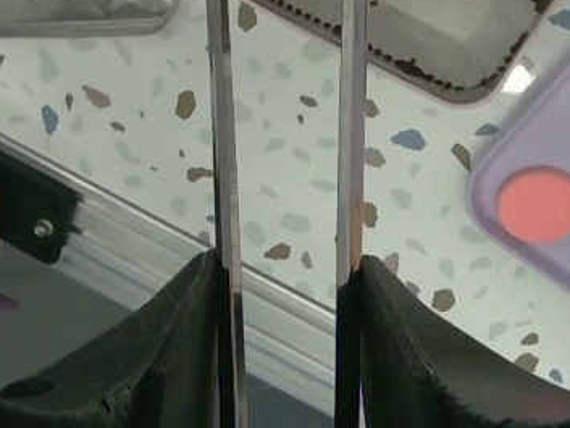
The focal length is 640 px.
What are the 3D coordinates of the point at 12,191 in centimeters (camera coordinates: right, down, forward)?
(-19.3, -1.6, 45.0)

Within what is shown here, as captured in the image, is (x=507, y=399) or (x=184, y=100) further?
(x=184, y=100)

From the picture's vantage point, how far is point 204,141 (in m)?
0.397

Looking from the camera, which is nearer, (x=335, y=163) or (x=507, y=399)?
(x=507, y=399)

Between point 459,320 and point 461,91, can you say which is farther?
point 459,320

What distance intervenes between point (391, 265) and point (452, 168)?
79mm

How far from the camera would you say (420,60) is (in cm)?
30.3

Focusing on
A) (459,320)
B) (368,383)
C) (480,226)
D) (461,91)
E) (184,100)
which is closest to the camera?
(368,383)

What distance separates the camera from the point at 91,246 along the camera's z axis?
1.542 feet

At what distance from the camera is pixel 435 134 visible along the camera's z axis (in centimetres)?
35.1

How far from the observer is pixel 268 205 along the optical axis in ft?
1.339

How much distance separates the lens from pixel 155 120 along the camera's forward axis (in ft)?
1.309

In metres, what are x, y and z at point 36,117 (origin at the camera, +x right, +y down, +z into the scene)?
(-0.167, -0.065, 0.425)

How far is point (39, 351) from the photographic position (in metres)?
0.546

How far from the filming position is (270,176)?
39.6 centimetres

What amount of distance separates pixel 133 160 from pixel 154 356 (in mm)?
348

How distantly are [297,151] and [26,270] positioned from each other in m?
0.255

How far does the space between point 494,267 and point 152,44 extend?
0.244 meters

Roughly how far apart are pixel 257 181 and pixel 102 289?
0.167 meters

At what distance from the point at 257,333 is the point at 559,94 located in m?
0.262

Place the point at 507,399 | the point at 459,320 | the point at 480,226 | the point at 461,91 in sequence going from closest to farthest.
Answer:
1. the point at 507,399
2. the point at 461,91
3. the point at 480,226
4. the point at 459,320

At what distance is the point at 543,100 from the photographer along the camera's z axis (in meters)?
0.322

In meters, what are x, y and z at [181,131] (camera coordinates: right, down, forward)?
(-0.065, -0.052, 0.398)
